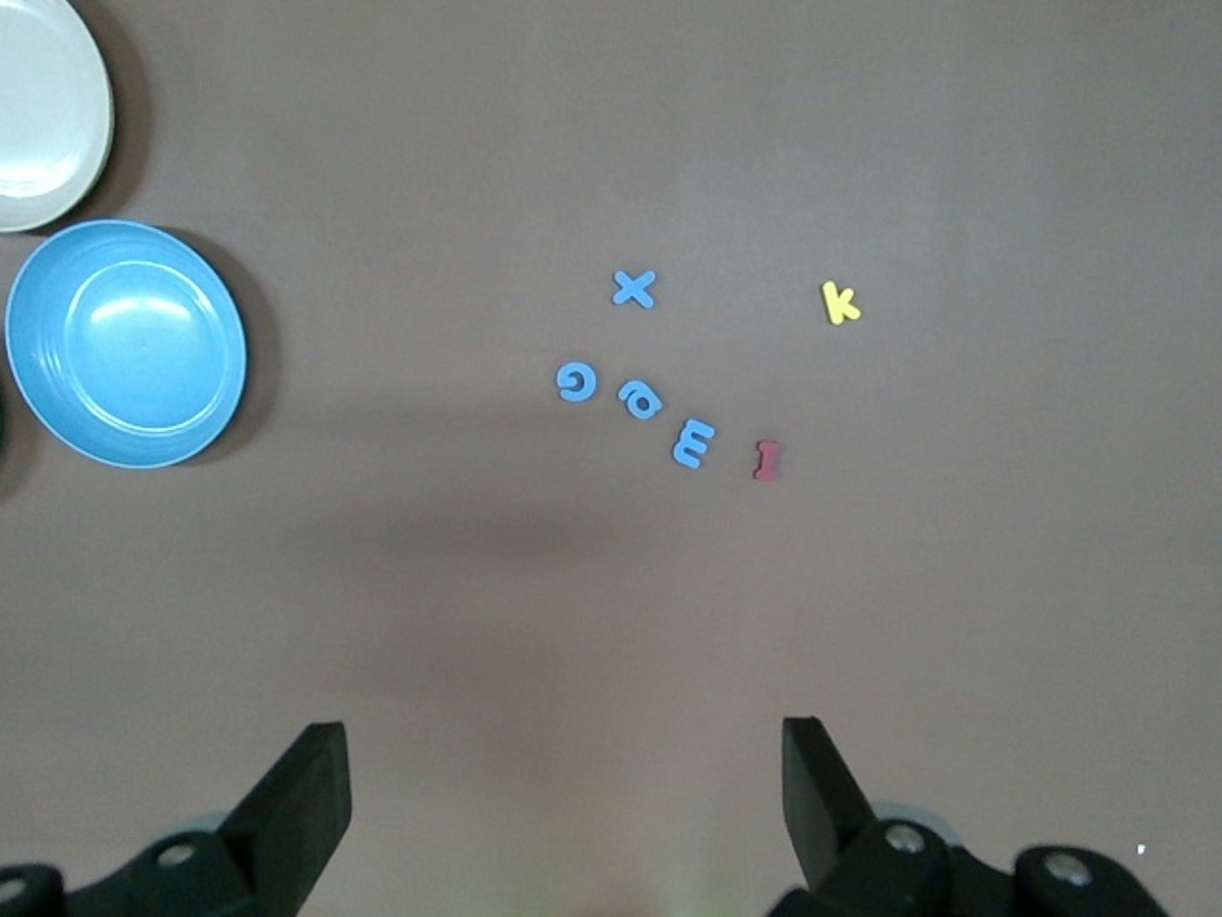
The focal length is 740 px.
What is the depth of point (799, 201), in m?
0.563
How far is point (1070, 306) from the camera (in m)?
0.567
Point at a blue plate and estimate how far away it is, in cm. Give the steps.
Position in the image: (125, 335)
Edge pixels: (126, 222), (126, 467)
Size in the image = 467 - 222 = 245 px
Real size ≈ 19.7 cm
Distance from the camera = focal length * real size / size in the image = 740 * 19.7 / 245 = 59.5 cm
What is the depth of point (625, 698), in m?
0.651
